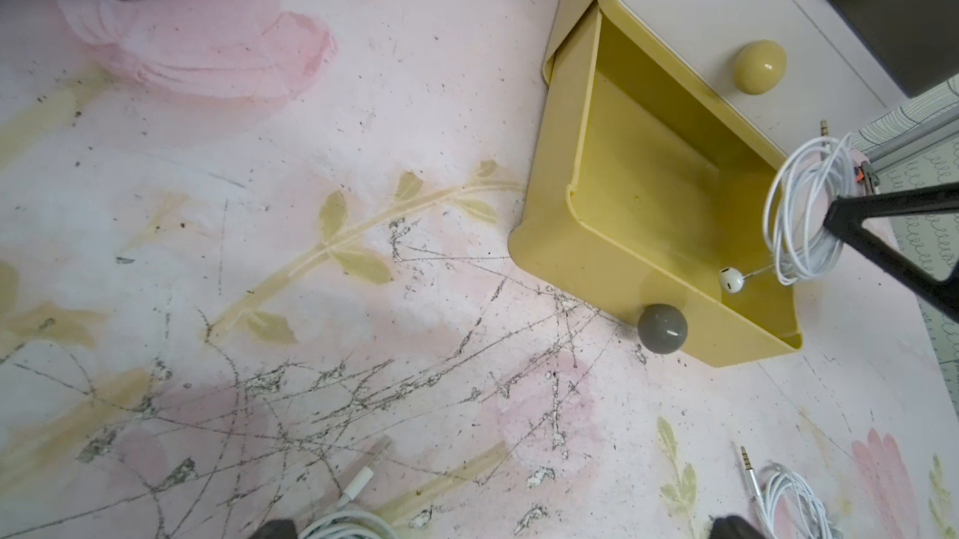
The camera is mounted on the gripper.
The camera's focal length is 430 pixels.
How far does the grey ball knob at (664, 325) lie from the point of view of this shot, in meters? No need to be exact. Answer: Its depth is about 0.26m.
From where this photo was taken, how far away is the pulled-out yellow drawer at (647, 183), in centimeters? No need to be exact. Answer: Its depth is about 35cm.
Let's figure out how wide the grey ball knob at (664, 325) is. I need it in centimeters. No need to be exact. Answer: Close to 3cm.
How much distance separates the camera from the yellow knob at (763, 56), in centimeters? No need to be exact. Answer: 26cm, roughly.
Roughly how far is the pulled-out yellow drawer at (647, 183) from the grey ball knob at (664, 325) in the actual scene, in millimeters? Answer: I'd say 138mm.
